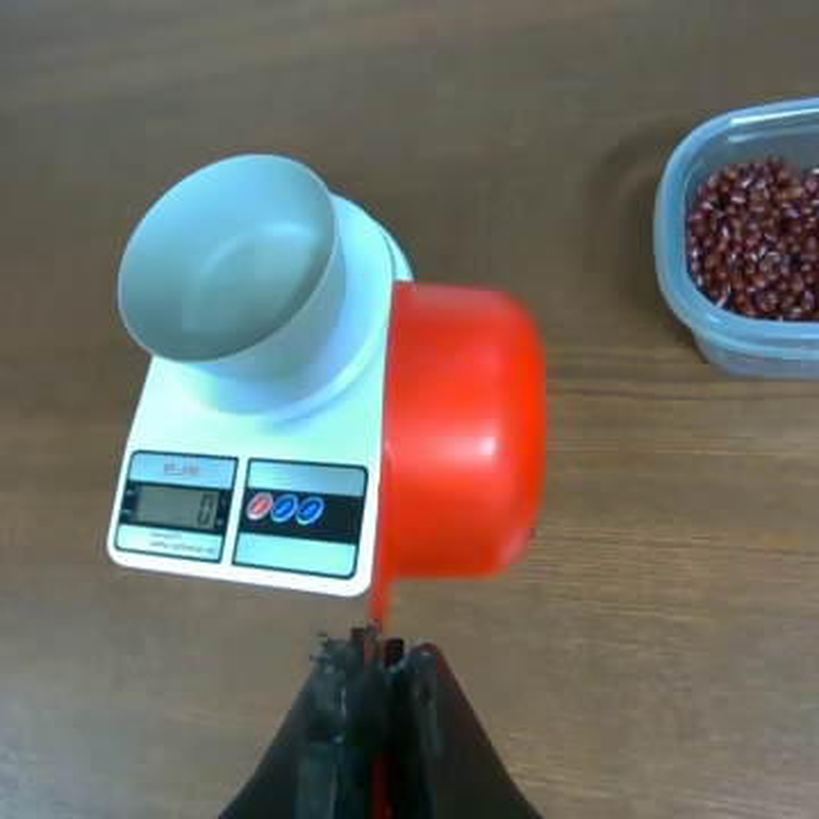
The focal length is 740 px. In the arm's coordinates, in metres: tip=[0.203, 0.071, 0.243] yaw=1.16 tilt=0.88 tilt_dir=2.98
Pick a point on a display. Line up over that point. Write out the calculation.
Display: pixel (169, 508)
Going straight down, the gripper lands at: (563, 719)
Offset right in the picture ≈ -0.197 m
Offset up in the picture ≈ 0.105 m
Picture right, in the arm's axes = (cos(yaw), sin(yaw)) = (cos(1.16), sin(1.16)) = (0.399, 0.917)
Picture up, in the arm's axes = (-sin(yaw), cos(yaw)) = (-0.917, 0.399)
Move = offset right · picture right + offset up · picture up = -0.197 · (0.399, 0.917) + 0.105 · (-0.917, 0.399) = (-0.175, -0.139) m
New position = tip + move = (0.203, 0.071) + (-0.175, -0.139) = (0.028, -0.068) m
Distance to move = √((-0.175)² + (-0.139)²) = 0.223 m
Lined up before the move (within 0.02 m)? 0.223 ≥ 0.02, so no
